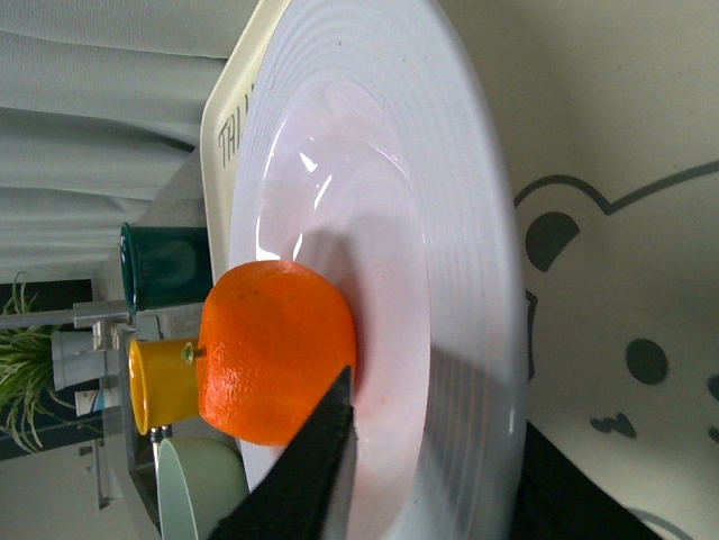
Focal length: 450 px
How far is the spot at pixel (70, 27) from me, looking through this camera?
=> Close to 21.8 centimeters.
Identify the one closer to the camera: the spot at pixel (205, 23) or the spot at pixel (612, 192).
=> Going with the spot at pixel (612, 192).
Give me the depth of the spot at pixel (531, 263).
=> Maybe 12.4 centimeters.
